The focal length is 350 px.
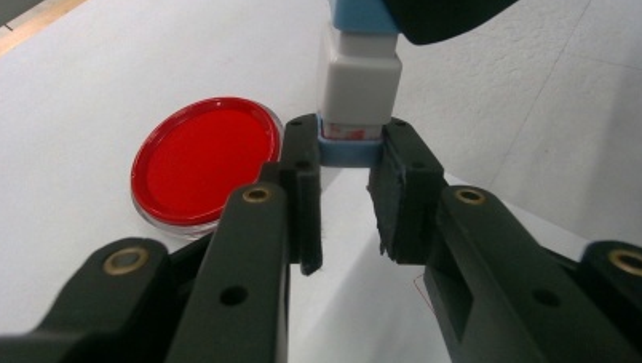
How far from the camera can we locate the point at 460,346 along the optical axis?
0.227ft

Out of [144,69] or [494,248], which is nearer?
[494,248]

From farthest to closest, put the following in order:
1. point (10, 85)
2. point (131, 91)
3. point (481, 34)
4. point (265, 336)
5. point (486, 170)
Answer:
point (10, 85) > point (131, 91) > point (481, 34) > point (486, 170) > point (265, 336)

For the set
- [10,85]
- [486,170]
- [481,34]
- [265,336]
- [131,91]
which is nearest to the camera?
[265,336]

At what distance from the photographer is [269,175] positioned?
0.091m

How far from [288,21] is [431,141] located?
0.145 meters

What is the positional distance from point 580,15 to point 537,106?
0.257ft

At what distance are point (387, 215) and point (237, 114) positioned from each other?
0.118m

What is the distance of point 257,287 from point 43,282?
0.167 metres

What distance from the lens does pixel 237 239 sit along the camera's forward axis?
65 millimetres

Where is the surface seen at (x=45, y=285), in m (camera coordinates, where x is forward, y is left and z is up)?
(0.163, 0.130, -0.049)

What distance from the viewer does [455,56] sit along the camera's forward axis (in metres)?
0.196

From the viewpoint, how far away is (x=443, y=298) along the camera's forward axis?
0.262 feet

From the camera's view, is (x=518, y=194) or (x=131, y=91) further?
(x=131, y=91)

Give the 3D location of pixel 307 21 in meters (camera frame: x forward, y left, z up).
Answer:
(0.241, 0.010, 0.112)

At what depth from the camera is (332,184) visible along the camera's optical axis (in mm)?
164

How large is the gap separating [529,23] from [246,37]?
18.0cm

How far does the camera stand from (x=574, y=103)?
0.539ft

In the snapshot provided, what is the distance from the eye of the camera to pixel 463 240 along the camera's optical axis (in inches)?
2.59

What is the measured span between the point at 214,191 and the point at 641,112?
19.7 cm

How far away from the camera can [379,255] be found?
0.464ft

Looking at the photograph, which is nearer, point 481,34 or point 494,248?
point 494,248

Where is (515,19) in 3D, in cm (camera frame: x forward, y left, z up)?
(20.4, -11.6, 9.6)
